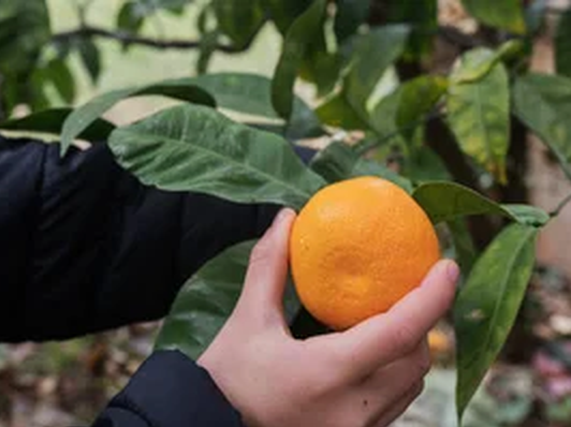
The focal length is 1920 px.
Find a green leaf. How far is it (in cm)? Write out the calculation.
Position in the image: (213, 157)
Edge pixels: (112, 134), (325, 183)
Size in the image = sqrt((325 - 112)^2 + (183 - 134)^2) = 219 px
Physical size ≈ 10.5 cm
Depth = focal length * physical size / size in the image = 1920 * 10.5 / 219 = 92.1 cm
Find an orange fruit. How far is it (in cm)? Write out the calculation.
Position in the image: (359, 249)
Edge pixels: (305, 305), (411, 198)
Size in the image = sqrt((411 - 305)^2 + (305 - 198)^2) = 151 px
Physical size ≈ 6.6 cm
Depth = focal length * physical size / size in the image = 1920 * 6.6 / 151 = 83.9 cm
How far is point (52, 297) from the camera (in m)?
1.05
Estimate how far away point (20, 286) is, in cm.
105.6
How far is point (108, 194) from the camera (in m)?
1.05
